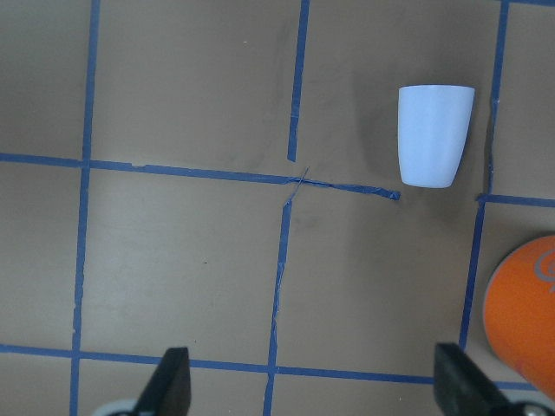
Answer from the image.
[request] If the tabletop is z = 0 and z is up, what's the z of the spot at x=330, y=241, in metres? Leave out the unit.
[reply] 0.000
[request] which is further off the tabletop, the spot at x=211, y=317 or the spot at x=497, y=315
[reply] spot at x=497, y=315
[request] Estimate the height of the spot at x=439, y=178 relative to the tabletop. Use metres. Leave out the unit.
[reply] 0.056
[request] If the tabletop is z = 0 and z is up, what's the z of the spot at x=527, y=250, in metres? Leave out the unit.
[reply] 0.033
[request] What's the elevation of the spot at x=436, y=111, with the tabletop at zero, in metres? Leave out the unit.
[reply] 0.069
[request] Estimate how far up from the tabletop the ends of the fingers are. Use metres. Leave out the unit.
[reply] 0.333
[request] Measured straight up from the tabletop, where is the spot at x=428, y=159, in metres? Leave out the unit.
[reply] 0.059
